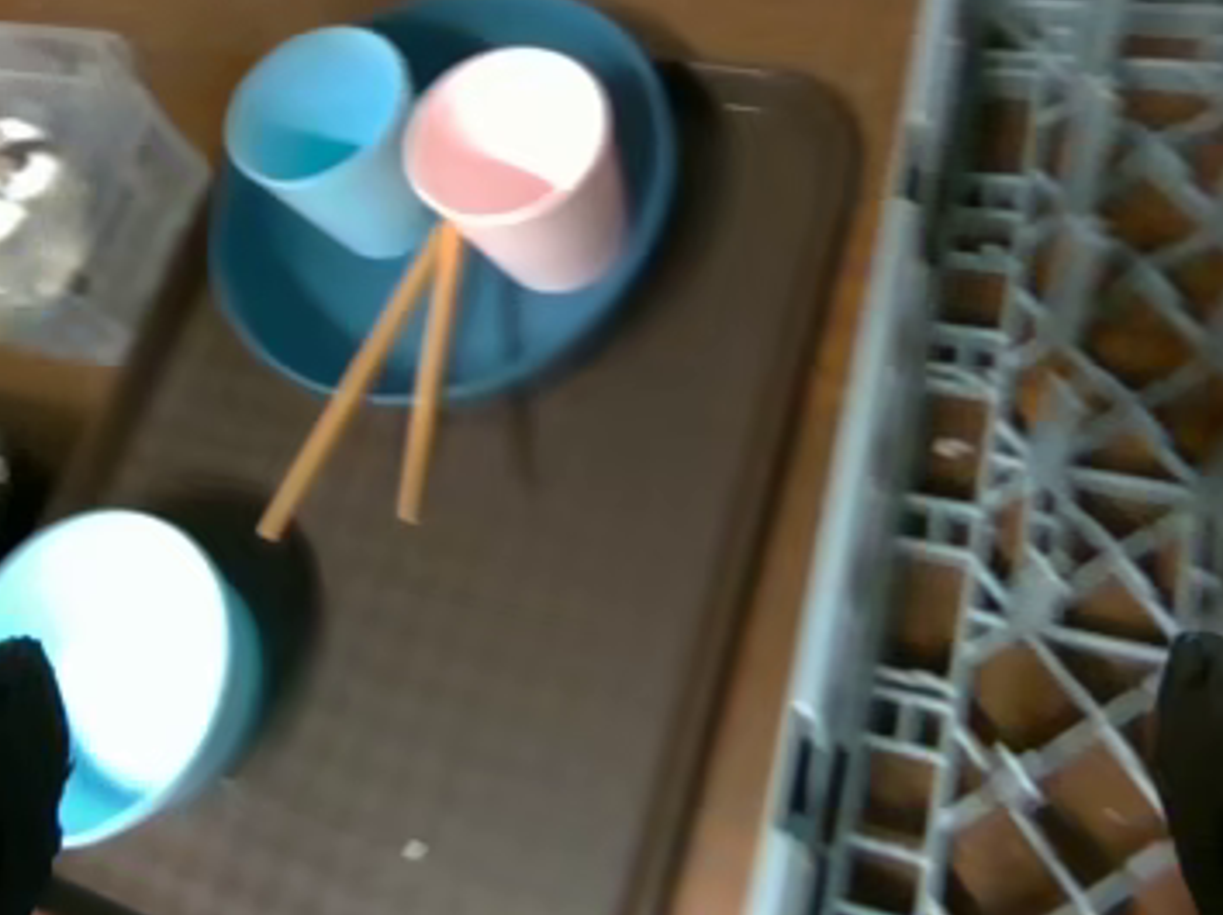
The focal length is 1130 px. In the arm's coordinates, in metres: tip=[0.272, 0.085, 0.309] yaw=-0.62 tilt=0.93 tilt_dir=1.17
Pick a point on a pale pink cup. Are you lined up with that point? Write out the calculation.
Pale pink cup: at (513, 139)
Where the gripper would land if lowered straight down: (850, 843)
Error right in the picture ≈ -0.101 m
Error up in the picture ≈ 0.250 m
Picture right, in the arm's axes = (cos(yaw), sin(yaw)) = (cos(-0.62), sin(-0.62)) = (0.814, -0.581)
Picture up, in the arm's axes = (-sin(yaw), cos(yaw)) = (0.581, 0.814)
Move = error right * picture right + error up * picture up = -0.101 * (0.814, -0.581) + 0.250 * (0.581, 0.814) = (0.063, 0.262) m
Target = tip + move = (0.272, 0.085) + (0.063, 0.262) = (0.335, 0.347) m
Distance to move = sqrt(0.063^2 + 0.262^2) = 0.269 m
Lined up (within 0.02 m)? 0.269 >= 0.02, so no
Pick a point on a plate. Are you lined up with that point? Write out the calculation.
Plate: at (298, 288)
Where the gripper would land if lowered straight down: (850, 843)
Error right in the picture ≈ -0.220 m
Error up in the picture ≈ 0.227 m
Picture right, in the arm's axes = (cos(yaw), sin(yaw)) = (cos(-0.62), sin(-0.62)) = (0.814, -0.581)
Picture up, in the arm's axes = (-sin(yaw), cos(yaw)) = (0.581, 0.814)
Move = error right * picture right + error up * picture up = -0.220 * (0.814, -0.581) + 0.227 * (0.581, 0.814) = (-0.047, 0.313) m
Target = tip + move = (0.272, 0.085) + (-0.047, 0.313) = (0.225, 0.398) m
Distance to move = sqrt((-0.047)^2 + 0.313^2) = 0.317 m
Lined up (within 0.02 m)? 0.317 >= 0.02, so no
